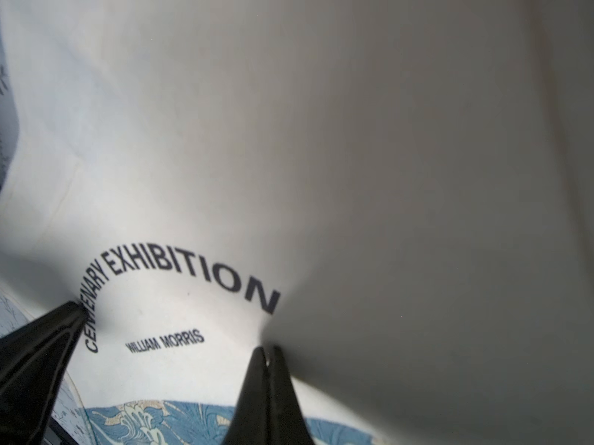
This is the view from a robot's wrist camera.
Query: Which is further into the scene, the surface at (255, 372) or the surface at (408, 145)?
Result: Seen from the camera, of the surface at (255, 372) and the surface at (408, 145) the further one is the surface at (255, 372).
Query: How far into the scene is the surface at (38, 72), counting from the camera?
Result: The camera sees the surface at (38, 72) at a depth of 3.0 inches.
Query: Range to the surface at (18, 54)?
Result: Measured from the camera, the surface at (18, 54) is 3.1 inches away.
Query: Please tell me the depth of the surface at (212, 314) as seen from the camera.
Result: Looking through the camera, the surface at (212, 314) is about 3.8 inches away.
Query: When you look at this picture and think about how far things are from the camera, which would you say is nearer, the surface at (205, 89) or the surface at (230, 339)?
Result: Between the surface at (230, 339) and the surface at (205, 89), the nearer to the camera turns out to be the surface at (205, 89).
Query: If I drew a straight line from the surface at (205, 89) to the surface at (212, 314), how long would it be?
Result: The direct distance between the surface at (205, 89) and the surface at (212, 314) works out to 3.0 inches.
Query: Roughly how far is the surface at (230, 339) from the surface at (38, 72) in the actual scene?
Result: The surface at (38, 72) lies at a distance from the surface at (230, 339) of about 4.5 inches.
